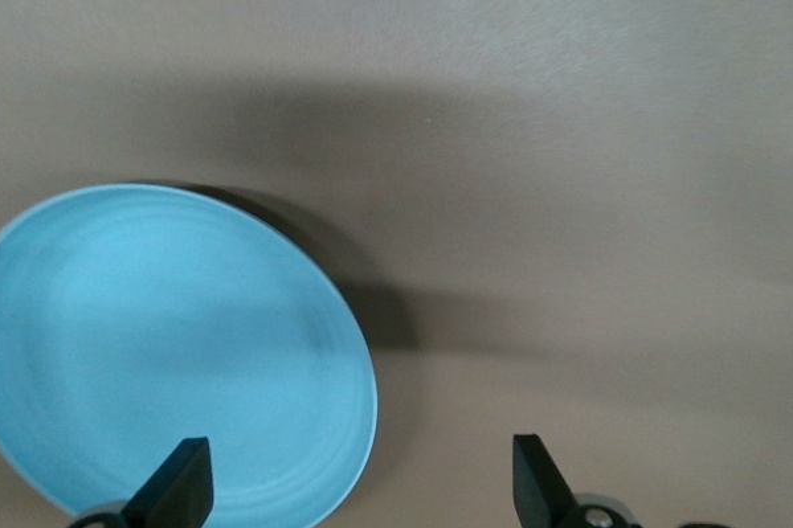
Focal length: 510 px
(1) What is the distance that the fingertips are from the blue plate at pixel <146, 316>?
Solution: around 14.2 cm
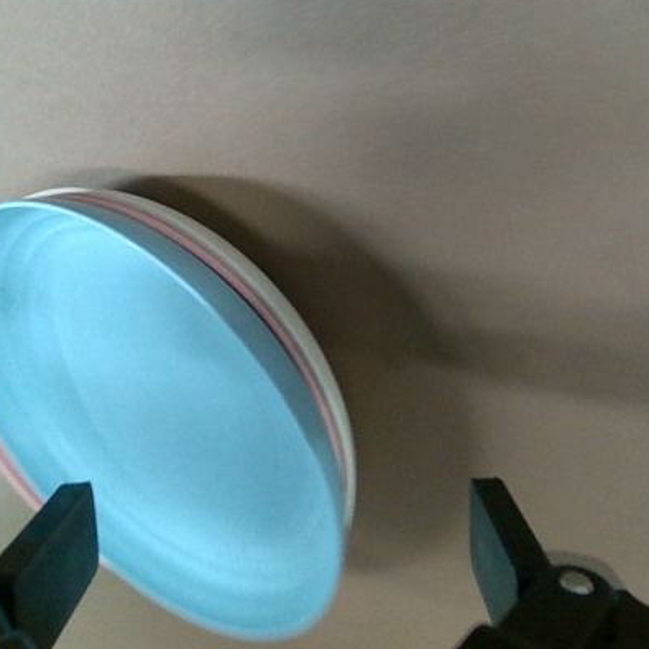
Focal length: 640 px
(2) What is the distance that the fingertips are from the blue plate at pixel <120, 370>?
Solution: around 13.6 cm
